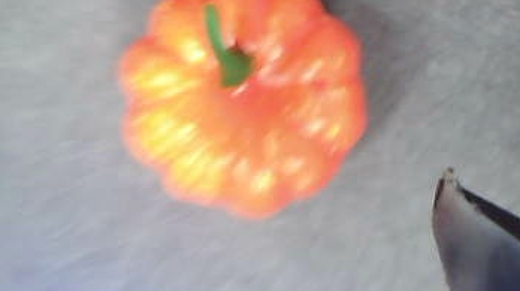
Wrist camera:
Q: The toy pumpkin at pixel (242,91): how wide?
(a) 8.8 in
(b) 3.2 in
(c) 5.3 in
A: (b)
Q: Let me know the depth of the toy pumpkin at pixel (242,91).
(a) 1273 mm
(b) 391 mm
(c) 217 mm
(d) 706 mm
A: (c)
